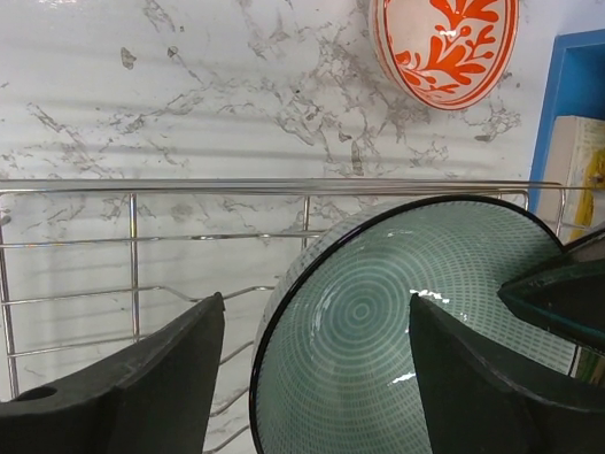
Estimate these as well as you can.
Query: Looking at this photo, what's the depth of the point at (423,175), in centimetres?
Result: 37.5
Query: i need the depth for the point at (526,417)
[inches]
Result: 2.5
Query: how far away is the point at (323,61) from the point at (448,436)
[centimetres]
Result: 26.5
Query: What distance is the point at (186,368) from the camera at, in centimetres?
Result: 10.8
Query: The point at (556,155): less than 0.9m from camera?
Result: yes
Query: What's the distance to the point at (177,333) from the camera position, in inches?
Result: 4.2
